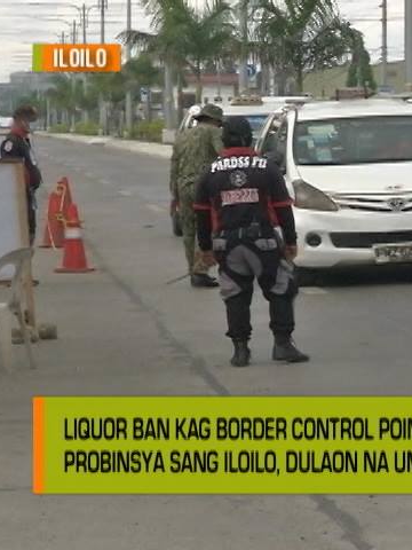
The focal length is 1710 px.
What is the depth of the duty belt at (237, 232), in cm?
1153.1
